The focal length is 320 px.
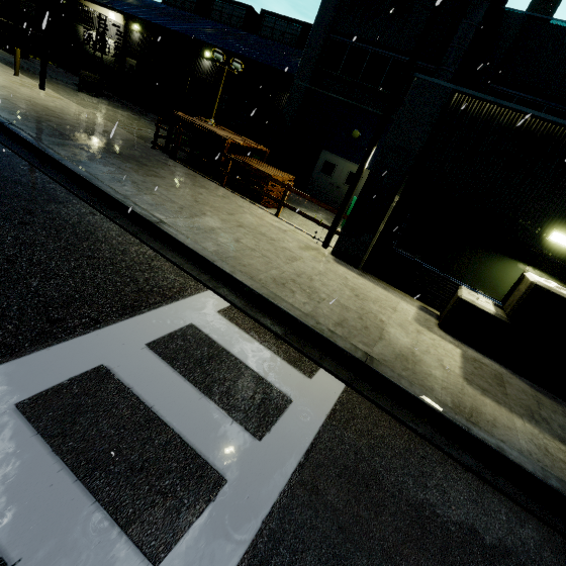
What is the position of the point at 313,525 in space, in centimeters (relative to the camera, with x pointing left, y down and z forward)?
(-29, 223, 307)

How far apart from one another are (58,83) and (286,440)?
81.7ft

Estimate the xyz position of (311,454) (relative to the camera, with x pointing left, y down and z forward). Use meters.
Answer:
(-0.33, 1.93, 3.72)

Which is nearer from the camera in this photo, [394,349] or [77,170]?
[394,349]

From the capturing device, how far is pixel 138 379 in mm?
3712

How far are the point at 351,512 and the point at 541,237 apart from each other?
295 inches

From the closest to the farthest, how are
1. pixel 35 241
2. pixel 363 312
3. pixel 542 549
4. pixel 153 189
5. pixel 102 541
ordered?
pixel 102 541, pixel 542 549, pixel 35 241, pixel 363 312, pixel 153 189

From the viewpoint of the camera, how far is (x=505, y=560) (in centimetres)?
349

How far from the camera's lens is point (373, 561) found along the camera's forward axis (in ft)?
9.83

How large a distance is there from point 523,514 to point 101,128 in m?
15.9

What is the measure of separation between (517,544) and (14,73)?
2322 centimetres

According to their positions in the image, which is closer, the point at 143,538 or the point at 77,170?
the point at 143,538

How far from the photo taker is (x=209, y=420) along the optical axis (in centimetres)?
360

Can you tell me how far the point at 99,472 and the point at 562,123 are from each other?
964 centimetres

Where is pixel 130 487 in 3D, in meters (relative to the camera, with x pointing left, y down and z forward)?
(1.26, 1.70, 2.78)

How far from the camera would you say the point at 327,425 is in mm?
4185

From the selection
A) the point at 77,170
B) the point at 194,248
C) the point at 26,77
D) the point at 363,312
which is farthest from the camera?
the point at 26,77

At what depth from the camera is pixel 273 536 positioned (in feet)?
9.41

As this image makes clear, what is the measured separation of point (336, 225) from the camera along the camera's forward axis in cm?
960

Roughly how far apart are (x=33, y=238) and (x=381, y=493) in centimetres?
615

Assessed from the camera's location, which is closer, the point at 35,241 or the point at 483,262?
the point at 35,241

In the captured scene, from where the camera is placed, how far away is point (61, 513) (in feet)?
8.11

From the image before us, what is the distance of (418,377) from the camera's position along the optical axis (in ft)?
18.0
